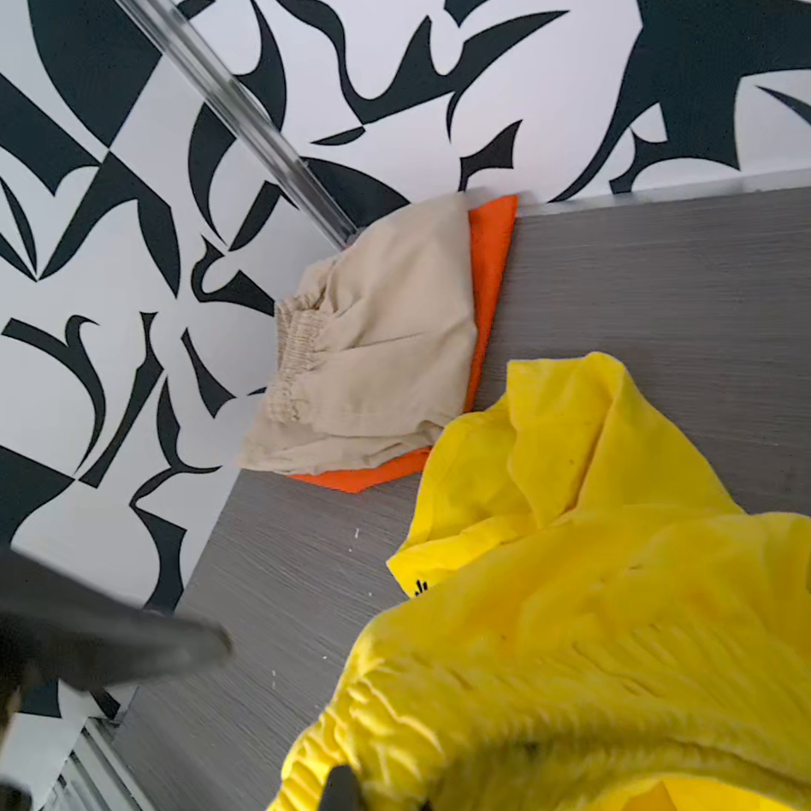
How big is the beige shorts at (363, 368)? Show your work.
True size ≈ 27.1 cm
Edges: (344, 469), (394, 213)
Size in the image = √((394 − 344)² + (469 − 213)²) = 261 px
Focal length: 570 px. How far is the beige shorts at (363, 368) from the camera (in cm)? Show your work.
Depth = focal length × true size ÷ size in the image = 570 × 27.1 ÷ 261 = 59.2 cm
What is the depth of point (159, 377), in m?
0.738
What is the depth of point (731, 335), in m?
0.446
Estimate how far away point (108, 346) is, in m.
0.688
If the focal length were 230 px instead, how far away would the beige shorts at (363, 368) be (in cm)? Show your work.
Depth = focal length × true size ÷ size in the image = 230 × 27.1 ÷ 261 = 23.9 cm
